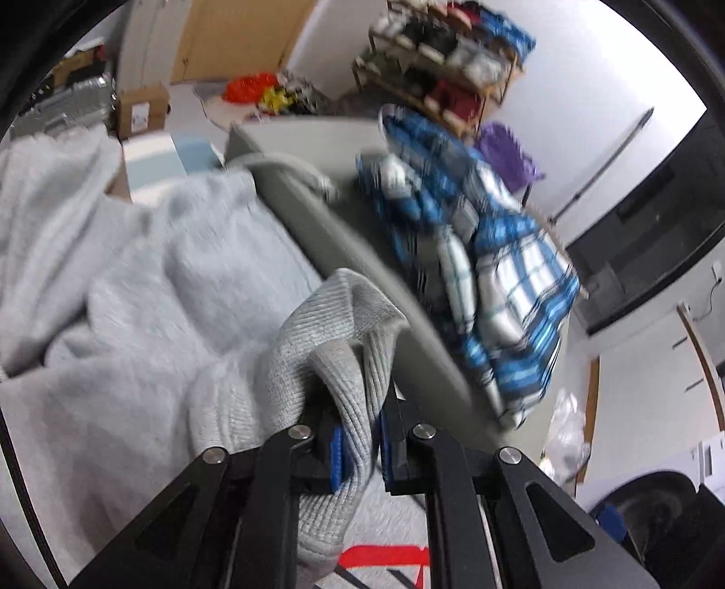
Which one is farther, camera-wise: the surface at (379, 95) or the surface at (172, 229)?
The surface at (379, 95).
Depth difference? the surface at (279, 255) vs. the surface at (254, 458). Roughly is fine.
143mm.
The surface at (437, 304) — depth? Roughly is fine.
201mm.
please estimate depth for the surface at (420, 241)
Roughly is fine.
195mm.
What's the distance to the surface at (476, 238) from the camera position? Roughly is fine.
184mm.
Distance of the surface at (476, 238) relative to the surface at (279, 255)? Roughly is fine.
149mm.
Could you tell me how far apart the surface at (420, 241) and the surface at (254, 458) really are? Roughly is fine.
174mm.
